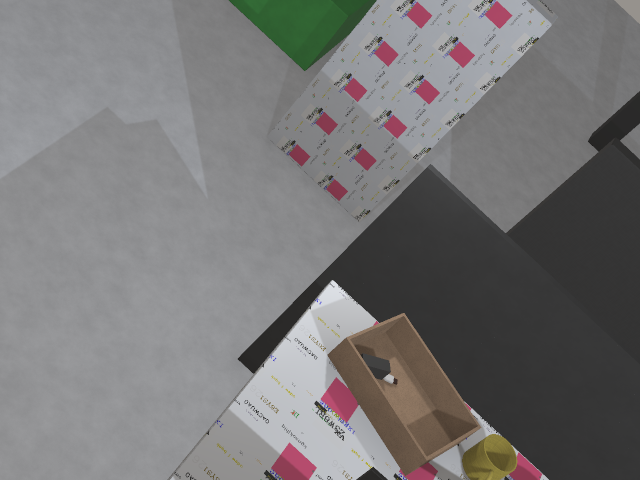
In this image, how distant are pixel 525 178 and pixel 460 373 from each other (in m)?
1.936

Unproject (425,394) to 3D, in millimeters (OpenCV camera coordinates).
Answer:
(233, 342, 2406)

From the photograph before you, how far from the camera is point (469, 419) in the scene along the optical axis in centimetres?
234.3

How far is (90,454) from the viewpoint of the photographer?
2719mm

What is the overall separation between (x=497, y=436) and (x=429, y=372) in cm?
20.0

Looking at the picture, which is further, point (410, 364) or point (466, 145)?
point (466, 145)

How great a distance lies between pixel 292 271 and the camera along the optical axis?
349.3 centimetres

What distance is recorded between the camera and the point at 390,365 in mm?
2398

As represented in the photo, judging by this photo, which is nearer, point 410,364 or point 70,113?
point 410,364

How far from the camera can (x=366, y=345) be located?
239.2cm

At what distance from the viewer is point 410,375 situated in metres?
2.414

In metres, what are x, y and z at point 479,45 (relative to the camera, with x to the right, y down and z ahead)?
(0.483, -0.589, 3.291)

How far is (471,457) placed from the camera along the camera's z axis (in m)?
2.329

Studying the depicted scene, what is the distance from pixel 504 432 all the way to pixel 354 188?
118.5 centimetres

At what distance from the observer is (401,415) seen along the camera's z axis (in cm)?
232.8

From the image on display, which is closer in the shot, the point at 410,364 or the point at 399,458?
the point at 399,458

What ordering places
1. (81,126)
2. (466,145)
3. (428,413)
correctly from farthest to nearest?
(466,145)
(81,126)
(428,413)

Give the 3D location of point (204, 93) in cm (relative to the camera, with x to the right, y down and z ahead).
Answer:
(-40.0, -50.7, 376.1)

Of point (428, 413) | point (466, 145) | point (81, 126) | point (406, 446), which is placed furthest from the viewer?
point (466, 145)

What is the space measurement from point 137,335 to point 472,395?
3.052ft

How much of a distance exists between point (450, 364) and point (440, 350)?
0.153 ft

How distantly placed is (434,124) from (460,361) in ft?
3.188

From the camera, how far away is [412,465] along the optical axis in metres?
2.218
